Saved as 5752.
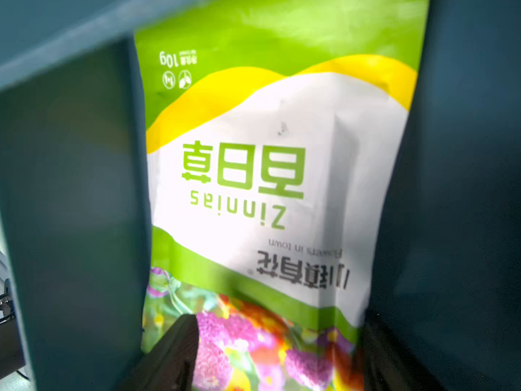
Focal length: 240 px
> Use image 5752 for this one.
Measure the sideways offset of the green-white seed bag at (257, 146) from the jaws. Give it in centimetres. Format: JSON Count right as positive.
{"right_cm": -0.5}
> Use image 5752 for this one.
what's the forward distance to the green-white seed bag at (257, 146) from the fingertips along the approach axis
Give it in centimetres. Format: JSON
{"value_cm": 2.4}
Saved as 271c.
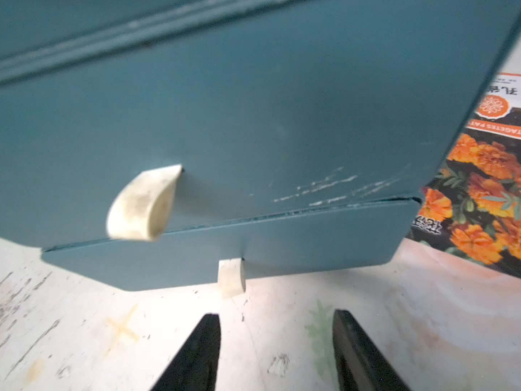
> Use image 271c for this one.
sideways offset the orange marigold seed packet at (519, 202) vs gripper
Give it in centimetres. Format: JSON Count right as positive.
{"right_cm": 16.2}
